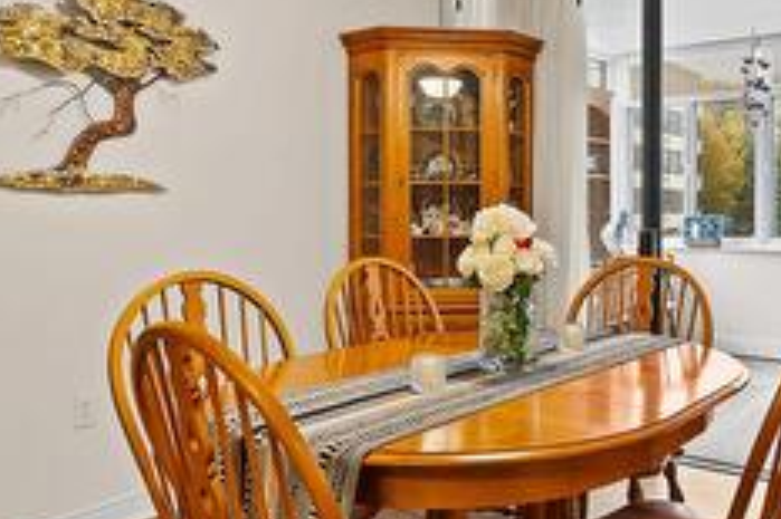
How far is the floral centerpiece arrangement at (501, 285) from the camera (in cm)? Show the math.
Opposite edges: (517, 207), (484, 357)
Real span ≈ 36.7 cm
Span in the image = √((517 − 484)² + (357 − 207)²) = 154 px
Focal length ≈ 780 px
Distance from the camera = focal length × real span / span in the image = 780 × 36.7 / 154 = 185.9 cm
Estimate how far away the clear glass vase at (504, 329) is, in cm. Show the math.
Opposite edges: (517, 276), (512, 369)
Real span ≈ 22.6 cm
Span in the image = √((517 − 512)² + (369 − 276)²) = 93 px
Distance from the camera = focal length × real span / span in the image = 780 × 22.6 / 93 = 189.5 cm
